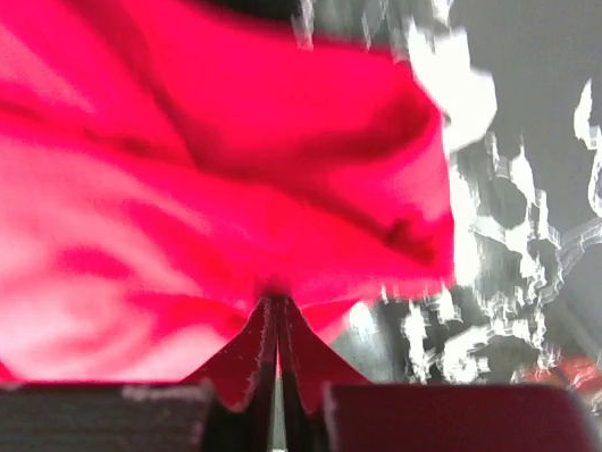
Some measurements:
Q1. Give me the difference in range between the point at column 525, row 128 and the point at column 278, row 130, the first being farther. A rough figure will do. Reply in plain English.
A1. That's about 22 mm.

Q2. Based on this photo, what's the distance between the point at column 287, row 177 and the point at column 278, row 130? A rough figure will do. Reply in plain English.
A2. Approximately 14 mm.

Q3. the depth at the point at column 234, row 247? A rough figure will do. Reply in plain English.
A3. The depth is 132 mm.

